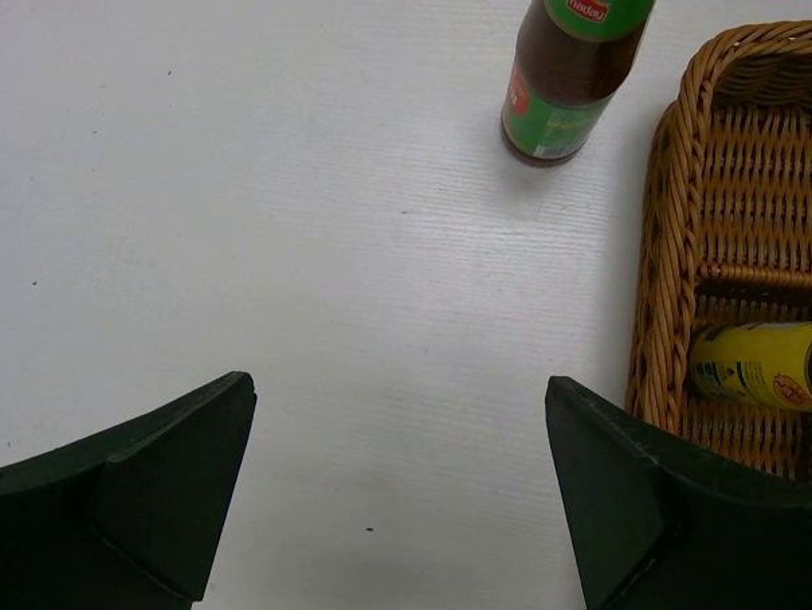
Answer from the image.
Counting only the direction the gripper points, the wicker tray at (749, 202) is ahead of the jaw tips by 169mm.
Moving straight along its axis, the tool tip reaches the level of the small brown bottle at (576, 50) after 130mm.
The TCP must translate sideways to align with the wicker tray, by 199mm to the right.
